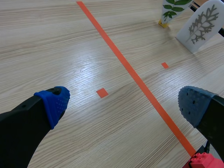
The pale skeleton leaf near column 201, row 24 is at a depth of 40.8 centimeters.
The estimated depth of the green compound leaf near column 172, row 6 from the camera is 41.3 centimeters.
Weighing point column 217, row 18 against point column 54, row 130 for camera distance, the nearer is point column 54, row 130.
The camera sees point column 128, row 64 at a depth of 36.3 centimeters.
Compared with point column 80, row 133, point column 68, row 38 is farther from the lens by 10.6 centimeters.
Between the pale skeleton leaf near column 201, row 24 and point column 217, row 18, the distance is 4.3 centimeters.
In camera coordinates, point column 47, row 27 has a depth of 35.9 centimeters.
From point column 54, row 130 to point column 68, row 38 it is 23.5 centimeters.
